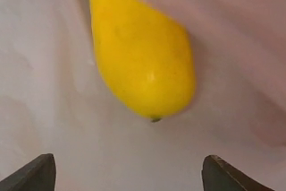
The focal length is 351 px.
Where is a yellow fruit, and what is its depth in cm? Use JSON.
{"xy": [141, 52], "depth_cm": 21.4}
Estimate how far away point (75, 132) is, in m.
0.257
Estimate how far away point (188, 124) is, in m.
0.247
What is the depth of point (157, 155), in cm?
24.8
